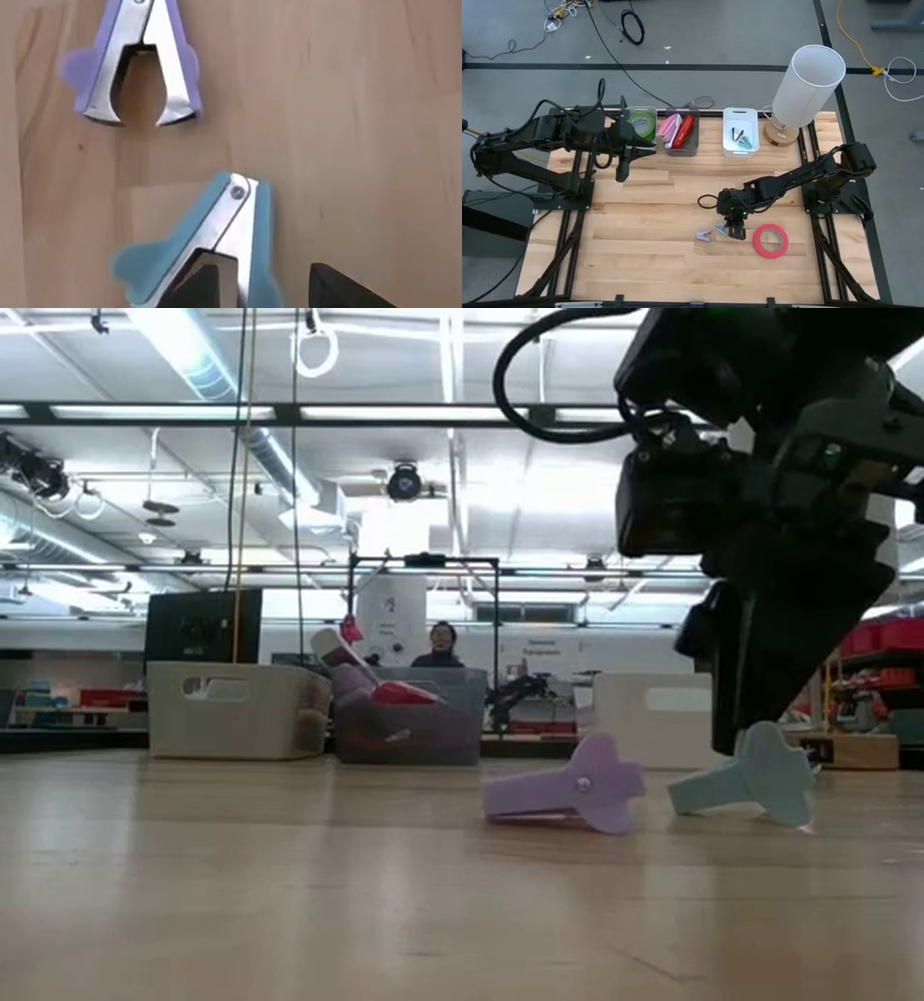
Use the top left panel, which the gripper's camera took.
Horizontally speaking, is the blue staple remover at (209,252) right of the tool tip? no
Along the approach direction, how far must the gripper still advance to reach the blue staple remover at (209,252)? That'd be 0.020 metres.
